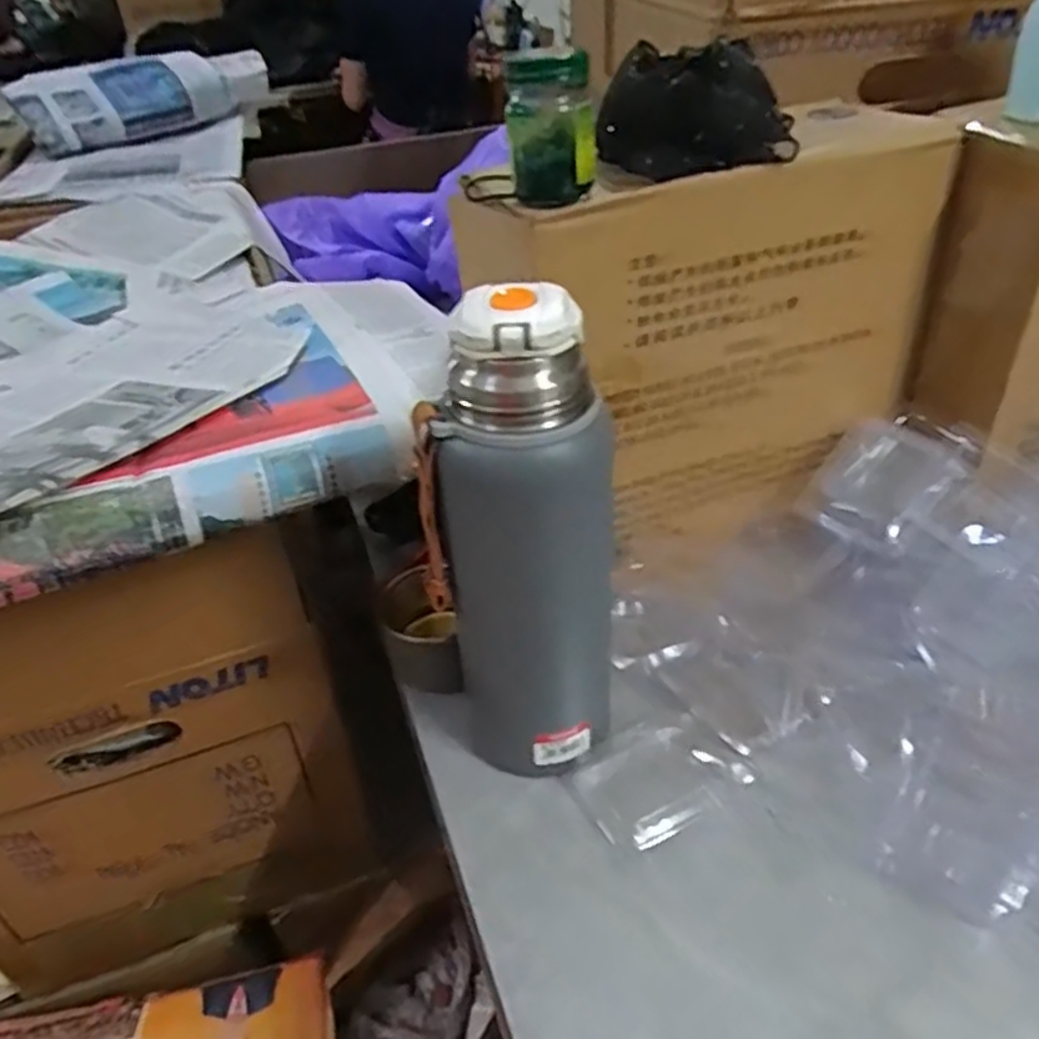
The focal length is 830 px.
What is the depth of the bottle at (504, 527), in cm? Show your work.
Edges: (516, 281), (516, 774)
Physical size ≈ 24.0 cm
Size in pixels = 774 − 281 = 493 px
Distance = focal length × physical size / size in pixels = 830 × 24.0 / 493 = 40.4 cm
